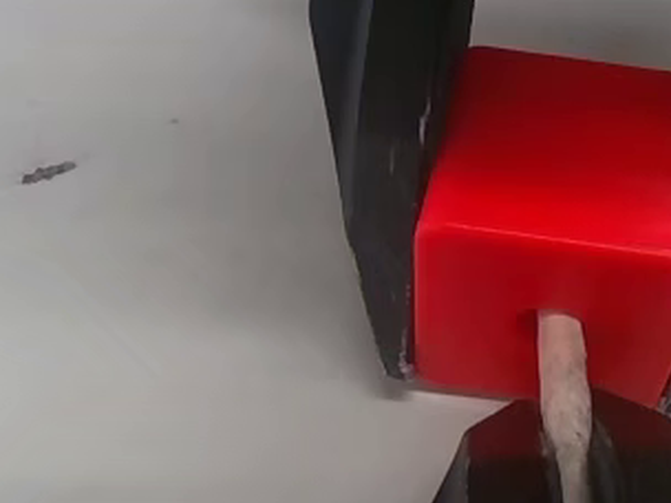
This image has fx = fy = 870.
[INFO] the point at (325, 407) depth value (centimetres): 10.5
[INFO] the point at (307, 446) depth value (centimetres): 10.2
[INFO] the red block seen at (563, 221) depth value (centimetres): 8.5
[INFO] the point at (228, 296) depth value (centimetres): 11.6
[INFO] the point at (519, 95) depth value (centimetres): 9.7
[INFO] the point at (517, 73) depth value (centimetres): 10.0
